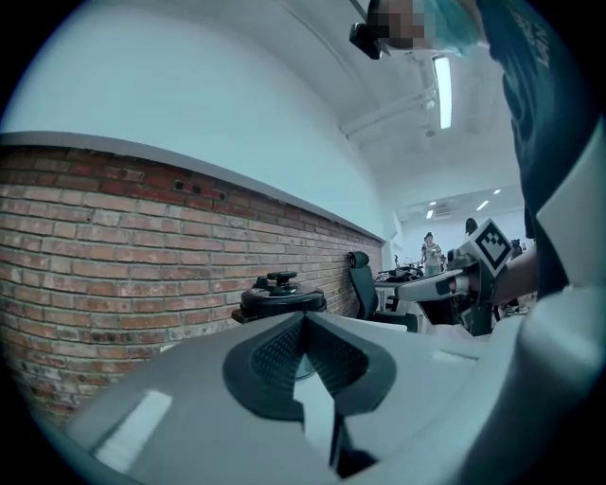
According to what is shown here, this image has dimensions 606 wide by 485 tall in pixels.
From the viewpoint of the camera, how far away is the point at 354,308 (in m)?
1.491

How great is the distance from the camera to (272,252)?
0.776m

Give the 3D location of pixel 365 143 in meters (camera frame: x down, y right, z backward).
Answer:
(-1.842, 1.164, -2.210)

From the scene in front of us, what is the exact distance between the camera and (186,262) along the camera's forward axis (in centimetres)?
45.8

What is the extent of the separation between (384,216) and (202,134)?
3.201 meters

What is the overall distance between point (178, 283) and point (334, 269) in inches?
43.98

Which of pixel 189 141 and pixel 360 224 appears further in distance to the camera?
pixel 360 224

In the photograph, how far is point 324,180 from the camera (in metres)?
1.040

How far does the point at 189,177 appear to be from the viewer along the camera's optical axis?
48.7 centimetres

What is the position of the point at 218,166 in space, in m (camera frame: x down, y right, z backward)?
(-0.294, -0.323, -0.464)

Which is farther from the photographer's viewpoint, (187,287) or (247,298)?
(187,287)

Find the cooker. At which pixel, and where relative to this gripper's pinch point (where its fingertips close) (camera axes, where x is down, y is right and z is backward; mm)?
(279, 296), offset (81, -63, -226)

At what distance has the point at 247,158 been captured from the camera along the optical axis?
0.560m

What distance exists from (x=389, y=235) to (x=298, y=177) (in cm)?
265.4

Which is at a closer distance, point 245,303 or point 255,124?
point 245,303

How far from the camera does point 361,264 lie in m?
1.433

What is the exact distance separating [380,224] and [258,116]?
2.432 metres

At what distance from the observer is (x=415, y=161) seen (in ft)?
7.528
